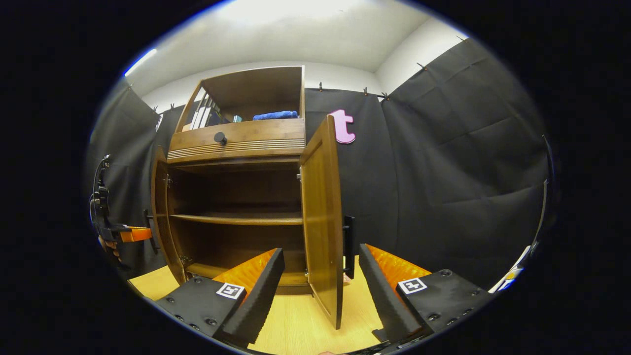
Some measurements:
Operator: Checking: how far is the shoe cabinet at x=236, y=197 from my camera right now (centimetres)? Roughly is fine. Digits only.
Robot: 84
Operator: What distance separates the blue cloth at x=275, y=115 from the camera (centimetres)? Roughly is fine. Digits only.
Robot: 58
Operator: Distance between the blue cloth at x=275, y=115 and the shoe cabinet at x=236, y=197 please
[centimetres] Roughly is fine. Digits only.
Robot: 57
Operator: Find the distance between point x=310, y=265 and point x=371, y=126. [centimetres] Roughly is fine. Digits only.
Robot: 115
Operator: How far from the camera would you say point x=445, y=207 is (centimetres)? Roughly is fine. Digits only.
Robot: 66
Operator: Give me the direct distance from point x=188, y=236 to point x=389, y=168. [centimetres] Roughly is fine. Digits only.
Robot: 135
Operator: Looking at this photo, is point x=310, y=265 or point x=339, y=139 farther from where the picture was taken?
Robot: point x=339, y=139
